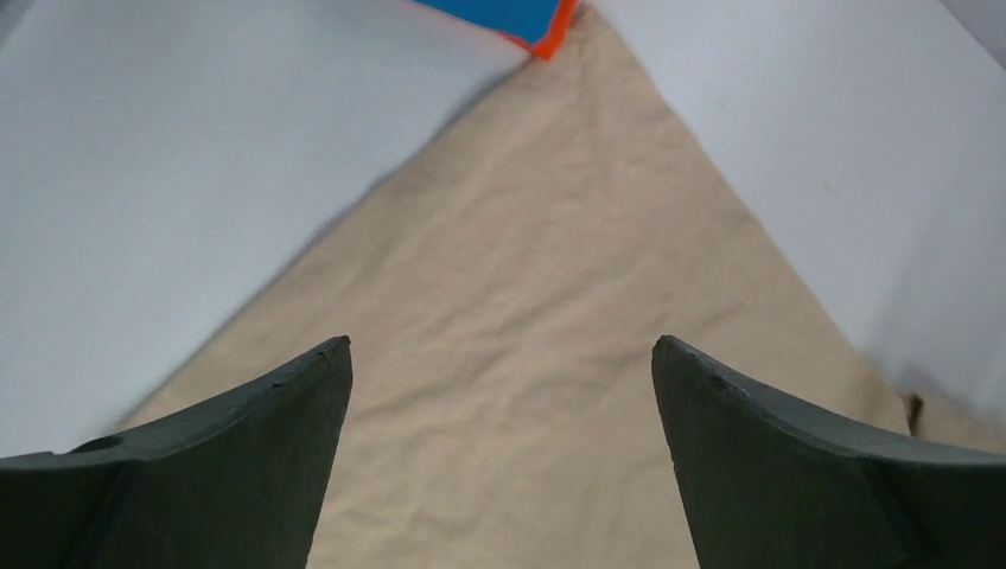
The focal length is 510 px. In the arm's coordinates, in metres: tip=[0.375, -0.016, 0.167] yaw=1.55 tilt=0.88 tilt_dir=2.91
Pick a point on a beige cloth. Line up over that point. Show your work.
Beige cloth: pixel (560, 242)
Spot straight below the gripper: (437, 312)
Error right in the picture ≈ 0.077 m
Error up in the picture ≈ 0.043 m
Picture right, in the arm's axes = (cos(yaw), sin(yaw)) = (cos(1.55), sin(1.55)) = (0.021, 1.000)
Picture up, in the arm's axes = (-sin(yaw), cos(yaw)) = (-1.000, 0.021)
Move = error right × picture right + error up × picture up = 0.077 × (0.021, 1.000) + 0.043 × (-1.000, 0.021) = (-0.041, 0.078) m
Target = tip + move = (0.375, -0.016) + (-0.041, 0.078) = (0.334, 0.062) m
Length of the move = √((-0.041)² + 0.078²) = 0.088 m
Lined up to begin with (within 0.02 m)? 0.088 ≥ 0.02, so no
